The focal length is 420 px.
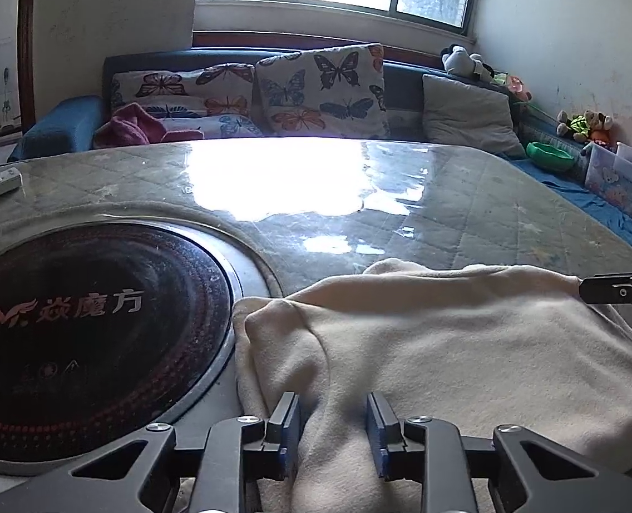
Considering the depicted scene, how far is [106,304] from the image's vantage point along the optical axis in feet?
0.803

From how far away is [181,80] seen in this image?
5.191ft

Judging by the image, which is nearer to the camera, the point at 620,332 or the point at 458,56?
the point at 620,332

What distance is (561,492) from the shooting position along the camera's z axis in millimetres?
56

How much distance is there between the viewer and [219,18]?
7.159ft

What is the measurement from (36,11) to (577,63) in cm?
289.8

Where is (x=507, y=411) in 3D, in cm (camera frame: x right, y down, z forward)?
(8.9, 7.1, 16.9)

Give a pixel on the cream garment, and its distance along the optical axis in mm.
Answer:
(470, 350), 206 mm

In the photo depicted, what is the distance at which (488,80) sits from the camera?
2199 millimetres

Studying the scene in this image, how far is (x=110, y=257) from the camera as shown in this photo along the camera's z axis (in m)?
0.289

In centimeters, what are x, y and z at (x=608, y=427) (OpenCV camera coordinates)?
(14.7, 8.2, 15.7)

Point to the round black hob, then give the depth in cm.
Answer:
(70,334), 21.8 cm

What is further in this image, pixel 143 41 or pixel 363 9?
pixel 363 9

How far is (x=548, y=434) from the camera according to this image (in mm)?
155

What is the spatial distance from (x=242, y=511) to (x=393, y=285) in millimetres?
186

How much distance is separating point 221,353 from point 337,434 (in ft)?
0.327

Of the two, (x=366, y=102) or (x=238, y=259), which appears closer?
(x=238, y=259)

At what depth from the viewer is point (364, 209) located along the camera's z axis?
0.397 meters

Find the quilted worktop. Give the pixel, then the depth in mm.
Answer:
(526, 195), 515 mm

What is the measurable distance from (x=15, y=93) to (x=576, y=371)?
4526 mm
